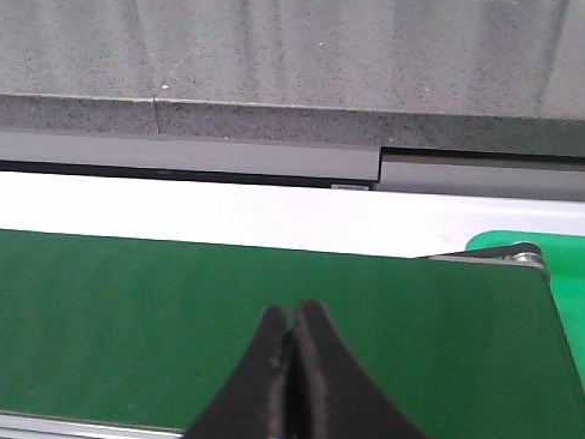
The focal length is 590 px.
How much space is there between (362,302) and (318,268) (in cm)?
4.2

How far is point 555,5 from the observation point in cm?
78.2

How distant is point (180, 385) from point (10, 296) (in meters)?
0.139

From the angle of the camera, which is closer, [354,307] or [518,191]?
[354,307]

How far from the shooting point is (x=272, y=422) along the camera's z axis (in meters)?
0.075

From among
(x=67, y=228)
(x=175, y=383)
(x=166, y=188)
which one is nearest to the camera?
(x=175, y=383)

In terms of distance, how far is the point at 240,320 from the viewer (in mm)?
371

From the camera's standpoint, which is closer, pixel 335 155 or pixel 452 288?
pixel 452 288

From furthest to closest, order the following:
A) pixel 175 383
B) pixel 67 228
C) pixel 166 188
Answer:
pixel 166 188 > pixel 67 228 > pixel 175 383

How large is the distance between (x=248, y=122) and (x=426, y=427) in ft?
1.106

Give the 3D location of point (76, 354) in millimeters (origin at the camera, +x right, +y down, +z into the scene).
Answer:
(-127, 79, 351)

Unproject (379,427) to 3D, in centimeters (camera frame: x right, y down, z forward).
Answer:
(1.0, 2.5, 7.3)

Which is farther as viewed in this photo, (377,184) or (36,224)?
(377,184)

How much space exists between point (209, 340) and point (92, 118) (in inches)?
12.32

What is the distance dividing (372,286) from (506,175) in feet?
0.856

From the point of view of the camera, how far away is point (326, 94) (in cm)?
57.0

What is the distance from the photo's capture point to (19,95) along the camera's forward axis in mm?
570

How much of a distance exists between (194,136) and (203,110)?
3.0 cm

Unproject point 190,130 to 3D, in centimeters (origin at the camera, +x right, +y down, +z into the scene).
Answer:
(-10.0, -8.8, 57.4)

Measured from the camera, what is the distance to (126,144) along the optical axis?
0.605 metres

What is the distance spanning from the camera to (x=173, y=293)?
390 millimetres

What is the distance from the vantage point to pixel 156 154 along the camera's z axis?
609mm

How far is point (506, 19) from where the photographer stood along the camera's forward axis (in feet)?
2.422
